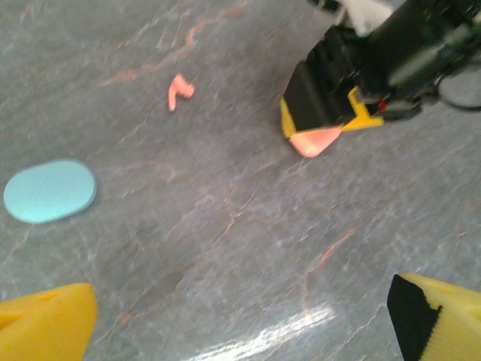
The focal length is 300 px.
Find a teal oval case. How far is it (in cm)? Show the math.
Location: (49, 189)
Edges: (40, 165), (58, 219)
Span in the image = sqrt((58 - 40)^2 + (219 - 165)^2) = 57 px
Physical span: about 4.2 cm
Distance from the camera = focal length * physical span / span in the image = 300 * 4.2 / 57 = 22.1 cm
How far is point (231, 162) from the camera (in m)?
0.286
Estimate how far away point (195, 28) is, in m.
0.298
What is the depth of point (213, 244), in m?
0.269
